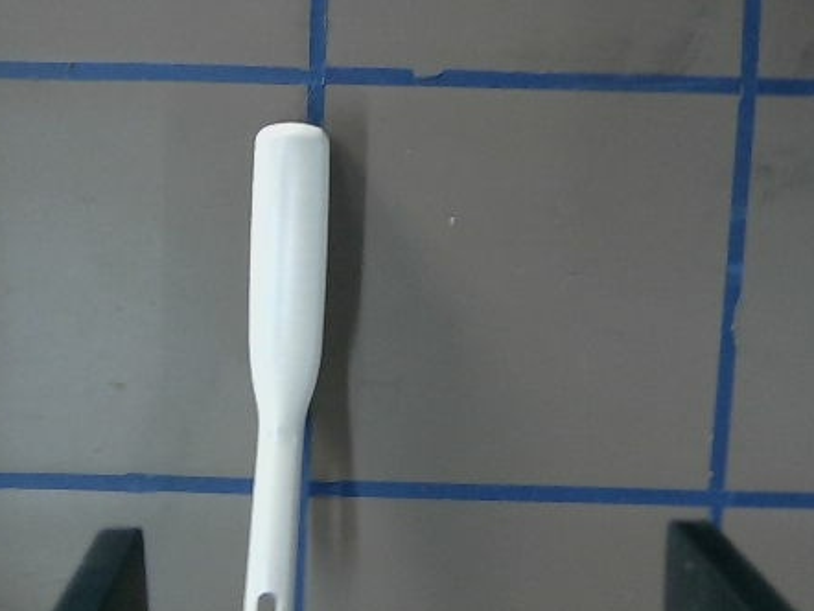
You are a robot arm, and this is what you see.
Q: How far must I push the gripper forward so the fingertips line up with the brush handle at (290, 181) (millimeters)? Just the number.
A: 277
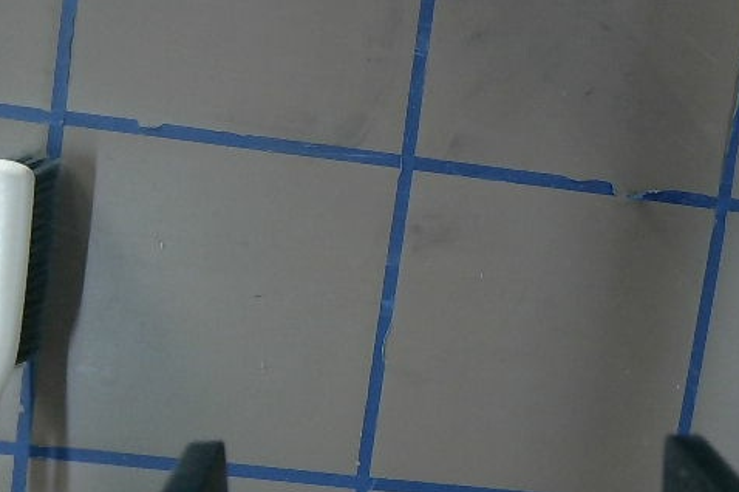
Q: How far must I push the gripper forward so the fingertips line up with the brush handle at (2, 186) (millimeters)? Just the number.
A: 285
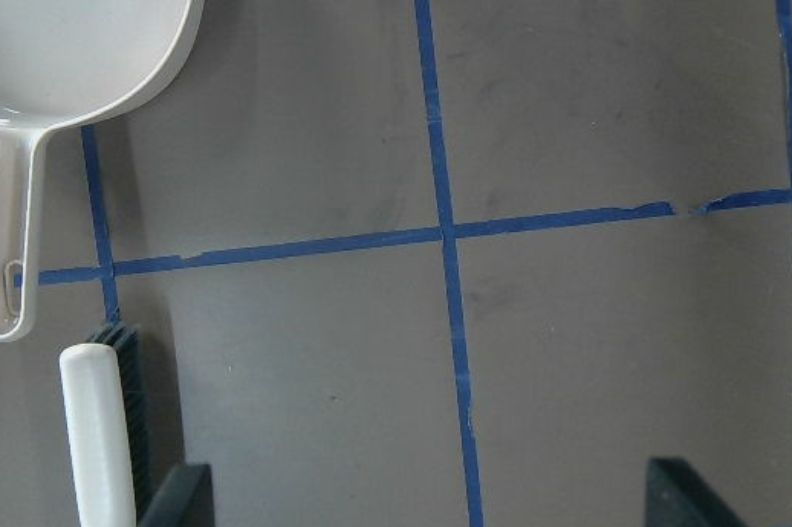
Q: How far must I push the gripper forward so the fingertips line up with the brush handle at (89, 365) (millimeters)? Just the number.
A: 293
